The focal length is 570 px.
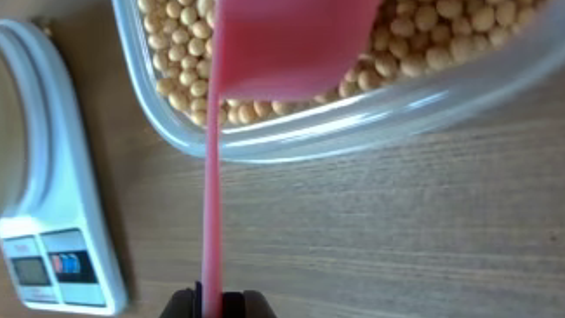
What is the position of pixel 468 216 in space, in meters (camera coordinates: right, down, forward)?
(0.064, 0.020, 0.208)

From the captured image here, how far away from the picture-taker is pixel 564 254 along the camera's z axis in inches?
7.48

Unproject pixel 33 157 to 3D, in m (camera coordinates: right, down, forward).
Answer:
(-0.160, -0.001, 0.347)

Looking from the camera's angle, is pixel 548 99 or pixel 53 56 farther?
pixel 53 56

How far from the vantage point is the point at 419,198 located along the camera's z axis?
219mm

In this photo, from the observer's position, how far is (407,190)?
0.221 metres

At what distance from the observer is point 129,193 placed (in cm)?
34.9

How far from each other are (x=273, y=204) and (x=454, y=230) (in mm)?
87

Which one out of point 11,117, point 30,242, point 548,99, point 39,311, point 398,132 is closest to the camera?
point 398,132

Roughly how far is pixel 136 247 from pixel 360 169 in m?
0.181

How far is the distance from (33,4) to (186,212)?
21.0 centimetres

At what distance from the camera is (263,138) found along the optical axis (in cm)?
17.0

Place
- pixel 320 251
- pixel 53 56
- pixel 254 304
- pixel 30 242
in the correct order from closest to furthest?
pixel 254 304, pixel 320 251, pixel 53 56, pixel 30 242

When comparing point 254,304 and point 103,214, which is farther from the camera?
point 103,214

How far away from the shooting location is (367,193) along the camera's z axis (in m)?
0.234

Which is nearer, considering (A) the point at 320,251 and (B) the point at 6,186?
(A) the point at 320,251

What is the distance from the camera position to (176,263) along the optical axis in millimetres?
328

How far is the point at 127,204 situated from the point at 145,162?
0.036 meters

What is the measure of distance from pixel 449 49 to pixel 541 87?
1.82 inches

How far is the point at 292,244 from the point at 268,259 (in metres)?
0.019

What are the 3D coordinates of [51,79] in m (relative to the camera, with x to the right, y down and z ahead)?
(-0.151, -0.052, 0.350)

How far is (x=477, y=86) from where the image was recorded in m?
0.127

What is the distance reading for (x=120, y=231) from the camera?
0.364 m
